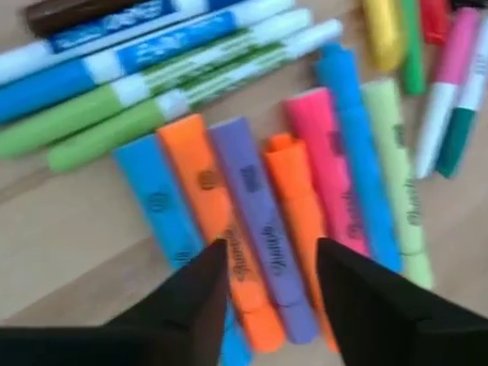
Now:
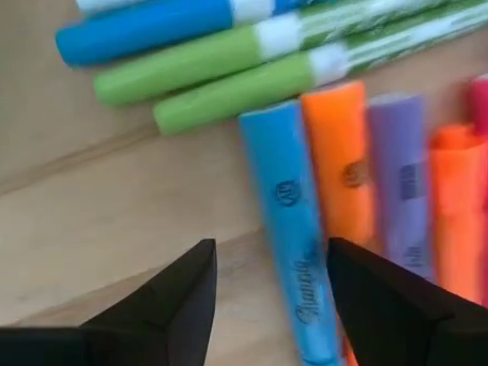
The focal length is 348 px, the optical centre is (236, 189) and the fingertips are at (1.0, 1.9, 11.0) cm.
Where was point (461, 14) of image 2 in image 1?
[263, 57]
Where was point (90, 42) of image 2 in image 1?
out of view
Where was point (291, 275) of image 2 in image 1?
[174, 264]
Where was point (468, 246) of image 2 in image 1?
[310, 218]
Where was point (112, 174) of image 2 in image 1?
[19, 211]
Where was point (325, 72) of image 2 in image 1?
[171, 110]
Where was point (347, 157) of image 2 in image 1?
[199, 168]
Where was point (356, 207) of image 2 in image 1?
[215, 203]
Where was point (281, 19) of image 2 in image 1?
[130, 78]
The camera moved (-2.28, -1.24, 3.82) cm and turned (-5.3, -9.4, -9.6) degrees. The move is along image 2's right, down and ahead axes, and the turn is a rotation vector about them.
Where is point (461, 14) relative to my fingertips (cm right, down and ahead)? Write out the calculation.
In image 1: (263, 57)
Lens distortion: small
Without the rotation = (263, 57) rotated by (5.3, 9.4, 9.6) degrees = (350, 26)
Parallax in x = 350 - 461 = -111 px
Pixels from centre = 350 - 236 = 114 px
Depth = (focal length * move right - pixels from centre * move ahead) / parallax = (348 * (-2.28) - 114 * 3.82) / (-111) = (-793.44 - 435.48) / (-111) = -1228.92 / (-111) = 11.1 cm
Right of the camera ≈ 7.3 cm
Down from the camera ≈ -5.7 cm
From the fingertips = (right, down, depth) - fingertips = (7.3, -5.7, 11.1) - (1.0, 1.9, 11.0) = (6.3, -7.6, 0.1) cm
Between the fingers? no
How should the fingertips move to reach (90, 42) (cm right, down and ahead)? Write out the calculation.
In image 1: out of view, so can't triangulate
Depth by eye ≈ 9.2 cm
Right of the camera = (x - centre x) * depth / focal length = (90 - 236) * 9.2 / 348 = -3.9 cm
Down from the camera = (y - centre y) * depth / focal length = (42 - 189) * 9.2 / 348 = -3.9 cm
From the fingertips = (right, down, depth) - fingertips = (-3.9, -3.9, 9.2) - (1.0, 1.9, 11.0) = (-4.9, -5.8, -1.8) cm
Between the fingers? no
